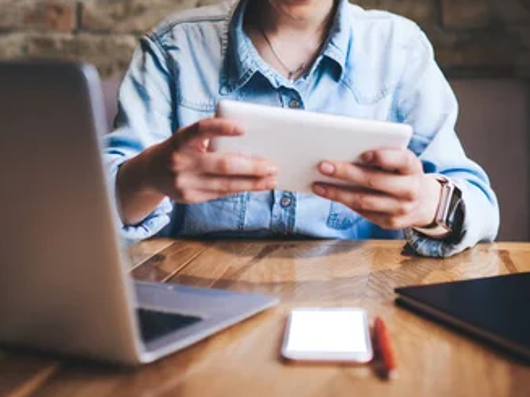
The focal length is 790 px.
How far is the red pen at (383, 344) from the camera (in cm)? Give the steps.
Edge pixels: (379, 316), (387, 379)
True size parallel to the image plane ≈ 5.6 cm
Size in the image = √((387 - 379)² + (379 - 316)²) = 64 px
Distance from the camera = focal length · true size / size in the image = 790 · 5.6 / 64 = 69.1 cm
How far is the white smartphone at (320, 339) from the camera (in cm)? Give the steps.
Edge pixels: (283, 333), (370, 336)
True size parallel to the image plane ≈ 8.1 cm
Size in the image = √((370 - 283)² + (336 - 333)²) = 87 px
Distance from the camera = focal length · true size / size in the image = 790 · 8.1 / 87 = 73.6 cm
